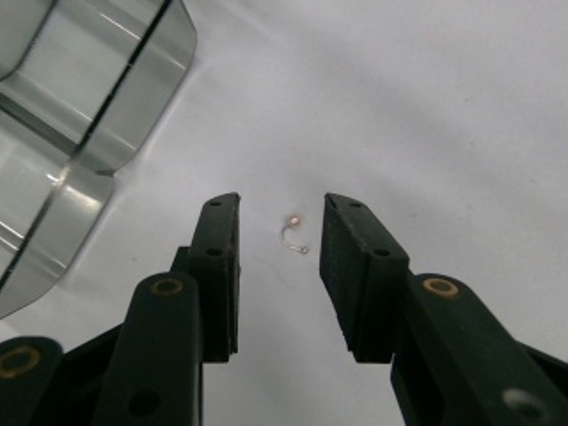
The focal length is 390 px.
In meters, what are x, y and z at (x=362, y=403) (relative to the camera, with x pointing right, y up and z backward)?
(0.032, -0.079, -0.162)

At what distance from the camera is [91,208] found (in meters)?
0.148

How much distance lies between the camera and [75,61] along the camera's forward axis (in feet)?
0.480

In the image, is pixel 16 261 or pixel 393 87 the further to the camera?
pixel 393 87

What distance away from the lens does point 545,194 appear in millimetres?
156

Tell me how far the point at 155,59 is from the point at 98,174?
48mm

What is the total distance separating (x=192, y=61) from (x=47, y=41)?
0.195ft

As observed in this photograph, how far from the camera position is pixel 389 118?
152 mm

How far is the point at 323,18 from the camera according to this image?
0.486 feet

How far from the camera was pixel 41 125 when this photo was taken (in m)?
0.148

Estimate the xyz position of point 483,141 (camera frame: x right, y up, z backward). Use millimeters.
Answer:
(76, 27, -154)

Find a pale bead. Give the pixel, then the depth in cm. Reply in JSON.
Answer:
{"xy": [293, 220], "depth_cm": 15.5}

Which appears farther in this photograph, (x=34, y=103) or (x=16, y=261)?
(x=34, y=103)

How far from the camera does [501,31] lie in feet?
0.493

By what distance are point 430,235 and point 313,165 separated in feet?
0.175

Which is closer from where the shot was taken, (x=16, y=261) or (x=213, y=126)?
(x=16, y=261)

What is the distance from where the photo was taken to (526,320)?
0.526 feet

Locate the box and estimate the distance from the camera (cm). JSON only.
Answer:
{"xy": [7, 134], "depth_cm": 14.8}

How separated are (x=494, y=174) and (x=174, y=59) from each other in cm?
12.8
